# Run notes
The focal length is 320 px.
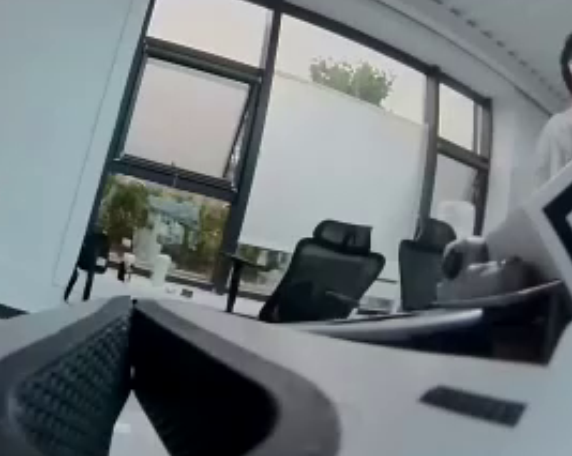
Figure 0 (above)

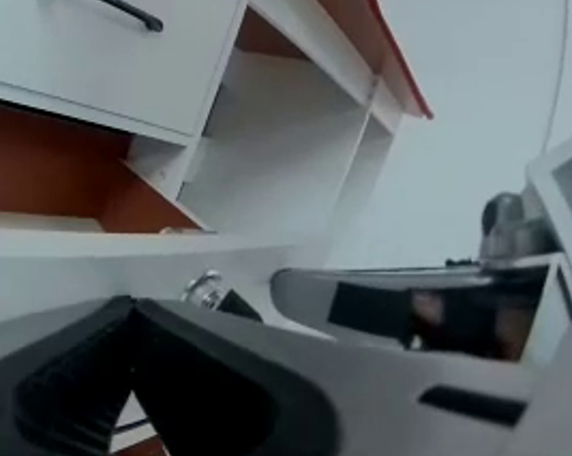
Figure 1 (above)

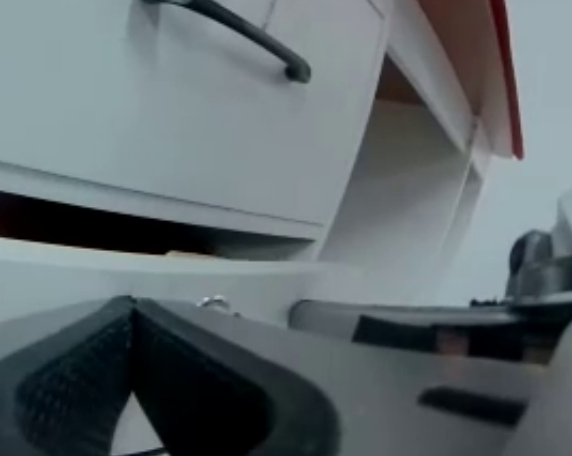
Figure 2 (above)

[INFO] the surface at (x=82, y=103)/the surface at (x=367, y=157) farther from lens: the surface at (x=367, y=157)
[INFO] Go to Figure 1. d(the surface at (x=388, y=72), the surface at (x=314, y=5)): 0.31 m
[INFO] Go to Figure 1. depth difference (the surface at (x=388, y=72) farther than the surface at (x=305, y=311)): 0.52 m
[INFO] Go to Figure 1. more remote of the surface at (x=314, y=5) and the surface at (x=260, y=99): the surface at (x=260, y=99)
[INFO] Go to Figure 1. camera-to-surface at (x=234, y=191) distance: 0.93 m
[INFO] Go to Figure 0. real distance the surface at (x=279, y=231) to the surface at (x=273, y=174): 0.41 m
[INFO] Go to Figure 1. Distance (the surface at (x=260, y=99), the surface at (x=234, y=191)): 0.27 m
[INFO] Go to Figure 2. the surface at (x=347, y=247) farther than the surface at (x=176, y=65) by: 0.70 m
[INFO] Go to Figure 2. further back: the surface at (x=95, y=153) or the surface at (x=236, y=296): the surface at (x=236, y=296)
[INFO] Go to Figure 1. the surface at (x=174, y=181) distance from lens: 0.35 m
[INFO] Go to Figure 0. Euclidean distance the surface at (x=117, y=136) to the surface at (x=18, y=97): 0.66 m
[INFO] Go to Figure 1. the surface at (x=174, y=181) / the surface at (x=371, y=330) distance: 0.27 m
